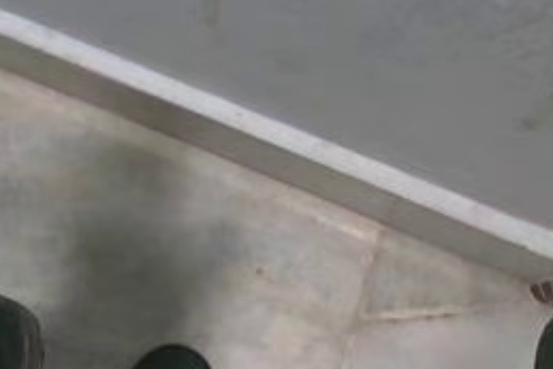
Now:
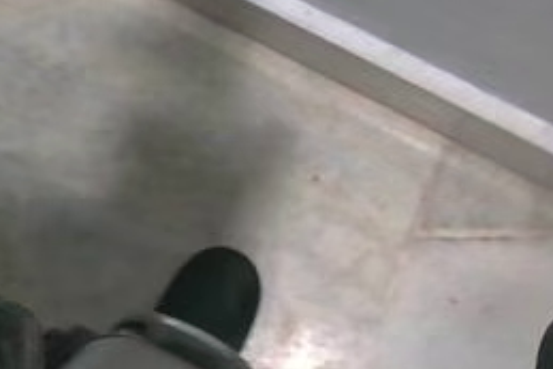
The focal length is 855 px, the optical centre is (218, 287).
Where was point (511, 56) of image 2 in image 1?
[432, 139]
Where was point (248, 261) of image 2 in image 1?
[200, 357]
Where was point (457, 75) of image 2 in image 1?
[385, 162]
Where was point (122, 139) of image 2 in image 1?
[68, 246]
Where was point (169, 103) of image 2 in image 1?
[112, 208]
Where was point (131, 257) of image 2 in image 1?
[83, 361]
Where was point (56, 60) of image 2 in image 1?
out of view
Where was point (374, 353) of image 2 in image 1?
out of view
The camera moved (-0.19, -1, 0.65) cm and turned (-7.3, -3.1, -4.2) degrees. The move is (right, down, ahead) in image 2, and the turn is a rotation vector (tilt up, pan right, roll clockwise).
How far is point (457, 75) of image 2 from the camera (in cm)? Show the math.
Match in image 1: (385, 162)
Lens distortion: small
Without the rotation = (385, 162) rotated by (7.3, 3.1, 4.2) degrees = (452, 61)
Parallax in y = 61 - 75 = -14 px
Pixels from centre = 61 - 287 = -226 px
Depth = (focal length * move down - pixels from centre * move ahead) / parallax = (855 * (-1) - (-226) * 0.65) / (-14) = (-855 - (-146.9)) / (-14) = -708.1 / (-14) = 50.6 cm
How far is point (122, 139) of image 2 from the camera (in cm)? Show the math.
Match in image 1: (68, 246)
Lens distortion: small
Without the rotation = (68, 246) rotated by (7.3, 3.1, 4.2) degrees = (121, 127)
Parallax in y = 127 - 139 = -12 px
Pixels from centre = 127 - 287 = -160 px
Depth = (focal length * move down - pixels from centre * move ahead) / parallax = (855 * (-1) - (-160) * 0.65) / (-12) = (-855 - (-104)) / (-12) = -751 / (-12) = 62.6 cm
